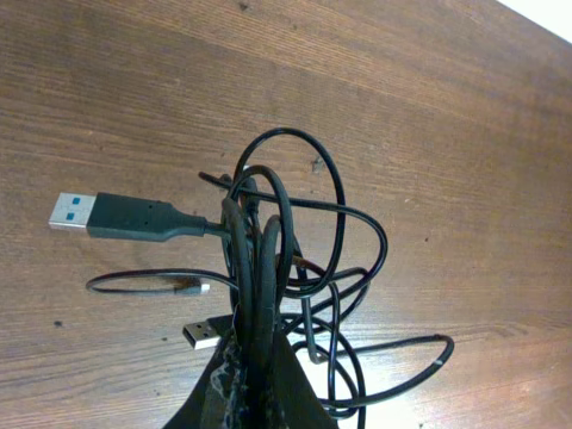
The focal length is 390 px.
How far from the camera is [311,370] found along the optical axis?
0.383 metres

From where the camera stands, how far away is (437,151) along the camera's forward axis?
44.4 cm

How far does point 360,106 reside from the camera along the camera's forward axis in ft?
1.245

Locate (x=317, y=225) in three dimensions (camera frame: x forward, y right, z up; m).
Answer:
(0.367, 0.029, -0.011)

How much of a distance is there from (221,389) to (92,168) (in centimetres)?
24.0

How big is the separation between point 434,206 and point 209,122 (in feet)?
0.917

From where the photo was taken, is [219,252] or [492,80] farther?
[492,80]

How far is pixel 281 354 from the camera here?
0.078 meters

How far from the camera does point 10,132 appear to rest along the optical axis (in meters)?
0.234

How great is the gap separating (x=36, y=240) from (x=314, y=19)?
0.286 m

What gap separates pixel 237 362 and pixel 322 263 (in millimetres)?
303

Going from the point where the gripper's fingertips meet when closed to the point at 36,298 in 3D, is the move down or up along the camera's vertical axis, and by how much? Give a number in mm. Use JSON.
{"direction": "down", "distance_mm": 23}

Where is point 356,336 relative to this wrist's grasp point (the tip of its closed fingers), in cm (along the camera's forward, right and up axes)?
(31.4, 8.0, -9.4)

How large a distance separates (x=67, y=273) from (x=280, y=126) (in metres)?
0.203

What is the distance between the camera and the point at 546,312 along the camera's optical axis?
608 millimetres

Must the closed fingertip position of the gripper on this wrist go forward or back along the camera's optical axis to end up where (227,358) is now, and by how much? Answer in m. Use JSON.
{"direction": "back", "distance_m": 0.019}

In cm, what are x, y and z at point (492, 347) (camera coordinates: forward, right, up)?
(54.2, 28.1, -18.1)

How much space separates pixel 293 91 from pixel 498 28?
31.0cm

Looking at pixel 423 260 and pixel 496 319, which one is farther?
pixel 496 319

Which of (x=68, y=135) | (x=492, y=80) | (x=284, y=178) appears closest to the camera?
(x=68, y=135)

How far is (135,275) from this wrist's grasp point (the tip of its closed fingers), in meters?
0.217

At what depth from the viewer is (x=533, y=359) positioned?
0.602 metres

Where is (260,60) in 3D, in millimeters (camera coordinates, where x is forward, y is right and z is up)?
(320, -22, 128)

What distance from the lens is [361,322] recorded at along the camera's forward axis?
0.409m

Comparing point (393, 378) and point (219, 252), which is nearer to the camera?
point (219, 252)

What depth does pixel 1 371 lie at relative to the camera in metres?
0.244

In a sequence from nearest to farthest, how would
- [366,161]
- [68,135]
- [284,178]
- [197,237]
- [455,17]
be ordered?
[68,135]
[197,237]
[284,178]
[366,161]
[455,17]
